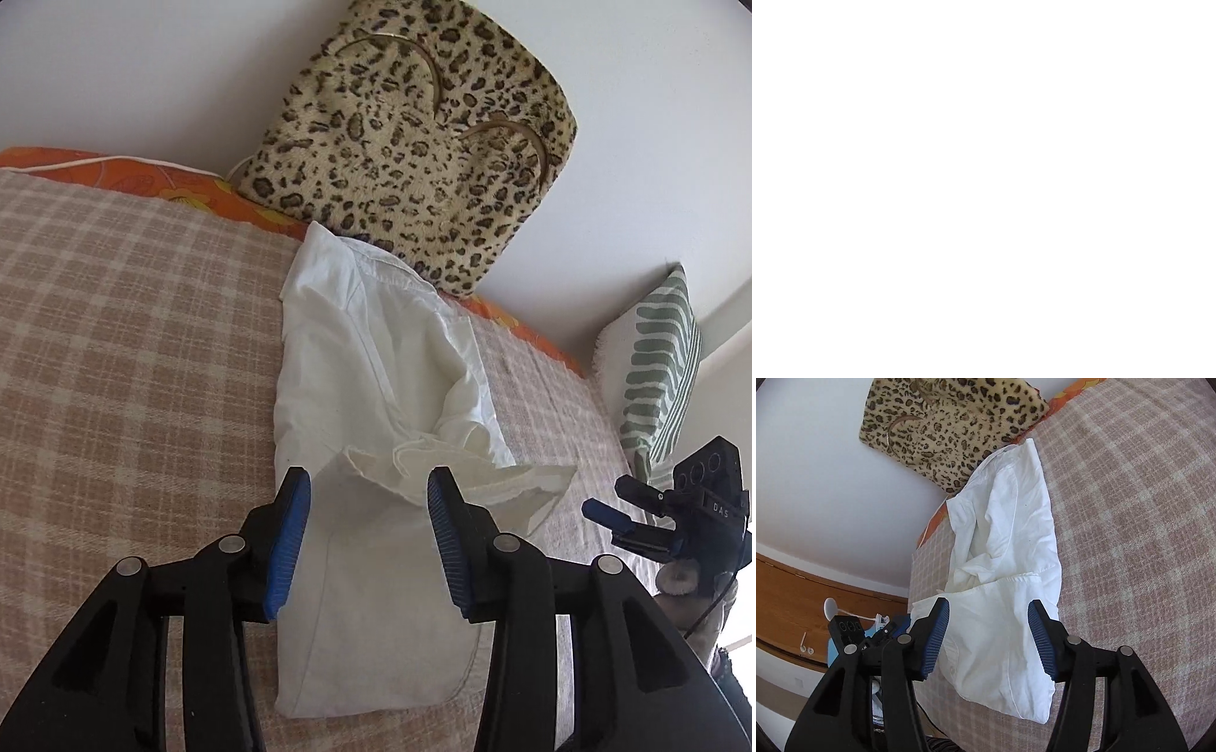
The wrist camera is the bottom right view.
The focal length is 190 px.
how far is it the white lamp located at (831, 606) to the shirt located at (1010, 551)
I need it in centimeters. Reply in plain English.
Measured point to point, the white lamp located at (831, 606) and the shirt located at (1010, 551) are 77.0 centimetres apart.
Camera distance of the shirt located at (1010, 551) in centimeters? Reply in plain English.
The depth of the shirt located at (1010, 551) is 22.8 centimetres.
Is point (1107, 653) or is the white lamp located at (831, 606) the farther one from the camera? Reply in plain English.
Between point (1107, 653) and the white lamp located at (831, 606), the more distant from the lens is the white lamp located at (831, 606).
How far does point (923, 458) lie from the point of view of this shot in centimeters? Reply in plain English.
In this image, the depth of point (923, 458) is roughly 40.0 centimetres.
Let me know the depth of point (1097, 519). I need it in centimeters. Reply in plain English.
Along the camera's viewing axis, point (1097, 519) is 17.2 centimetres out.
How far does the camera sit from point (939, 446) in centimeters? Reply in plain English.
Seen from the camera, point (939, 446) lies at a depth of 36.5 centimetres.
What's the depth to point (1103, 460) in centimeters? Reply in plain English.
The picture puts point (1103, 460) at a depth of 16.9 centimetres.
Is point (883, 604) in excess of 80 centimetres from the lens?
yes
